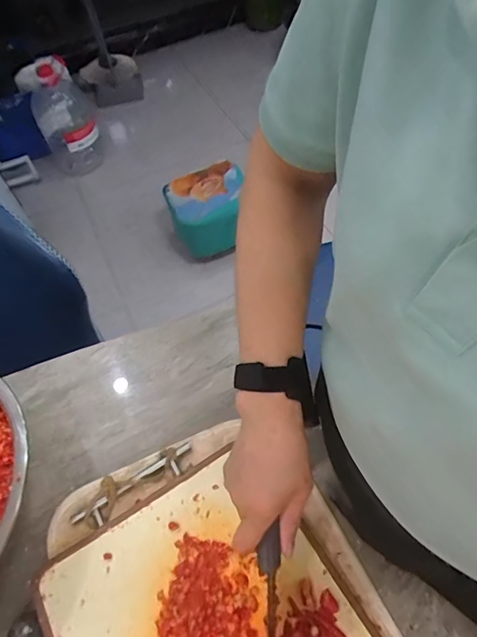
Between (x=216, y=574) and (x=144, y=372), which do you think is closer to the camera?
(x=216, y=574)

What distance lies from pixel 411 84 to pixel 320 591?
0.427m

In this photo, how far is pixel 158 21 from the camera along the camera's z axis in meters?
1.762

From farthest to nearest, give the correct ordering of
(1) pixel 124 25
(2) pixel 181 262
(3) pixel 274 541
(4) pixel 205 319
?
(1) pixel 124 25, (2) pixel 181 262, (4) pixel 205 319, (3) pixel 274 541

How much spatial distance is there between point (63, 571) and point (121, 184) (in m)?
1.339

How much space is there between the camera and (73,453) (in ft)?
1.777

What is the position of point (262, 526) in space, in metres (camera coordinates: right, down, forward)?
(0.019, 0.167, 0.366)

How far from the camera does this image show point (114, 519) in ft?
1.582

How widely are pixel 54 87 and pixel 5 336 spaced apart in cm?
90.7

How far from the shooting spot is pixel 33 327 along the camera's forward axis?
87.3cm

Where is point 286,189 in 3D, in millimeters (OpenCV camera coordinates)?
(38, -100, 354)

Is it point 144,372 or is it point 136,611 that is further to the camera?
point 144,372

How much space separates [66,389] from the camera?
0.583 metres

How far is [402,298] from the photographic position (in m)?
0.199

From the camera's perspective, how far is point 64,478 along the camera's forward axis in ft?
1.722

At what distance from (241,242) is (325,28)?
0.547ft

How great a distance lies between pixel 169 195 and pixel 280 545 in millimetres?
1178

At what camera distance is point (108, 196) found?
1518mm

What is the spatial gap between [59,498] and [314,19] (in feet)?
1.686

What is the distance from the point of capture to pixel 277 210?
0.354m

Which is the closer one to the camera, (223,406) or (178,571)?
(178,571)

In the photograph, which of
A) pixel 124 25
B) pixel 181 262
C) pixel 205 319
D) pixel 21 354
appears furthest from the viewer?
pixel 124 25

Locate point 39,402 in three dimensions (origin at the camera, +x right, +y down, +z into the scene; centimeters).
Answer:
(-25.1, 10.5, 57.5)
